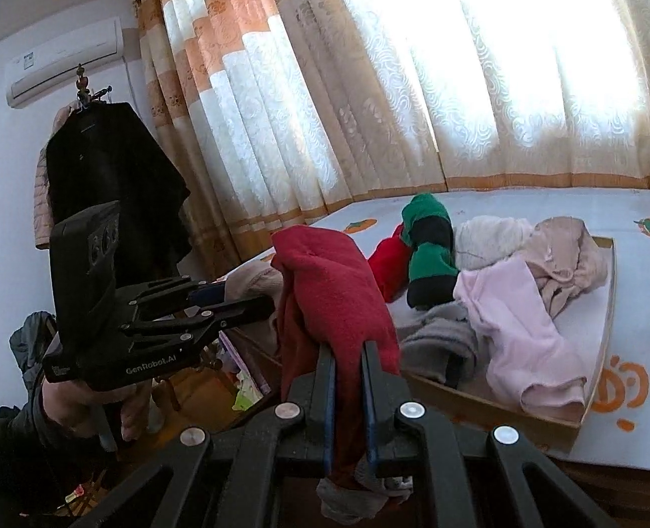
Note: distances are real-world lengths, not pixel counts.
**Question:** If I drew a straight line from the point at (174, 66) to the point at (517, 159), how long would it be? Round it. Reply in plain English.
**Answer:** The vector from the point at (174, 66) to the point at (517, 159) has a length of 1.75 m.

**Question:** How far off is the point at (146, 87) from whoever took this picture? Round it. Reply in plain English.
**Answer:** The camera sees the point at (146, 87) at a depth of 1.40 m.

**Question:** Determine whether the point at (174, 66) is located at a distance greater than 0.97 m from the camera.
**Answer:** Yes.

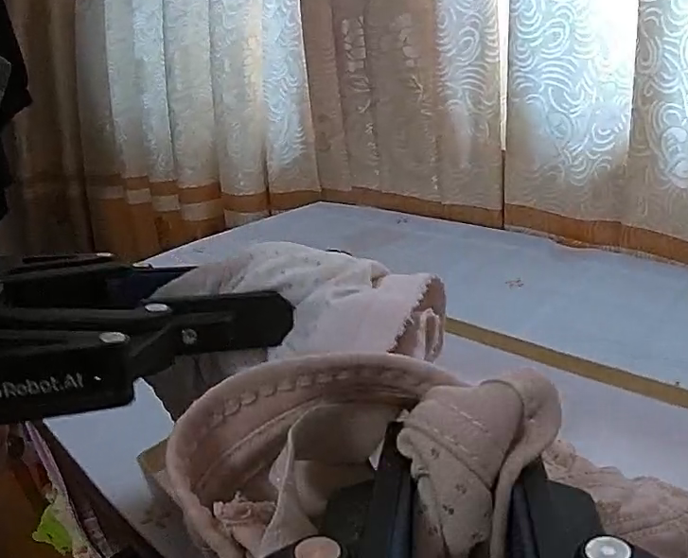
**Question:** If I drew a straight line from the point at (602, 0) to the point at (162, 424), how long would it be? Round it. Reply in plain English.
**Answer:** The vector from the point at (602, 0) to the point at (162, 424) has a length of 0.56 m.

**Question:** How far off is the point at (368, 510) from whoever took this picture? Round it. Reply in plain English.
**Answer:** The camera sees the point at (368, 510) at a depth of 0.09 m.

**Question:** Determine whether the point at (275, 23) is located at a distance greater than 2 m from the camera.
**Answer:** No.

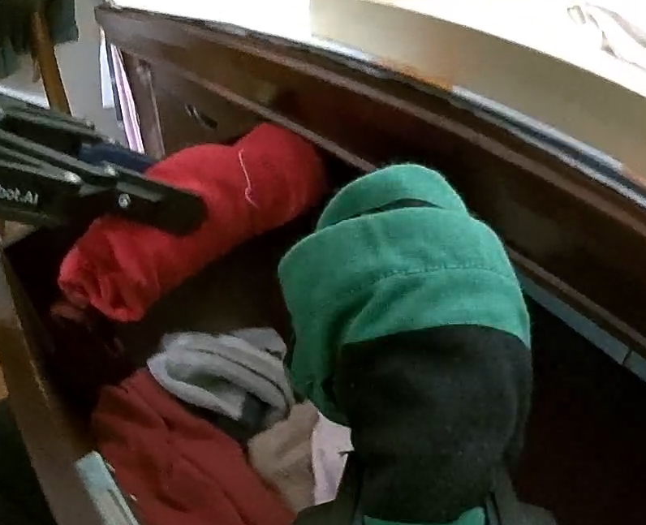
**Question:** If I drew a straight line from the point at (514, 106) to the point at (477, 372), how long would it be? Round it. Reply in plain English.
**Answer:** The vector from the point at (514, 106) to the point at (477, 372) has a length of 0.11 m.

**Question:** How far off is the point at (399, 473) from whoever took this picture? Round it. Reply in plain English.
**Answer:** The camera sees the point at (399, 473) at a depth of 0.08 m.

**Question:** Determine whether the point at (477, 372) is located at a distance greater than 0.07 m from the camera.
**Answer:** Yes.

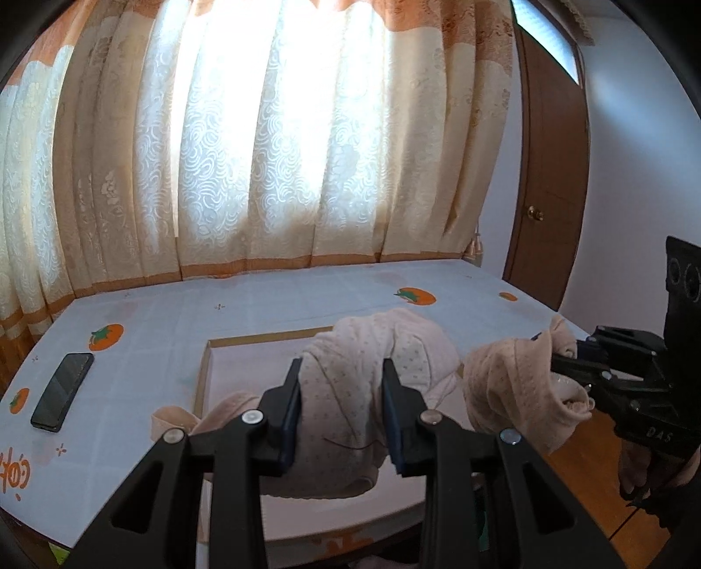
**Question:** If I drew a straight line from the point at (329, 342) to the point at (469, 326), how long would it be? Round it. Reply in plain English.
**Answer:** The vector from the point at (329, 342) to the point at (469, 326) has a length of 0.43 m.

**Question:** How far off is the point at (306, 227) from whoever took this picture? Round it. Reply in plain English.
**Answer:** The camera sees the point at (306, 227) at a depth of 0.63 m.

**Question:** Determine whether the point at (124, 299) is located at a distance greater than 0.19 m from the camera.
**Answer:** Yes.

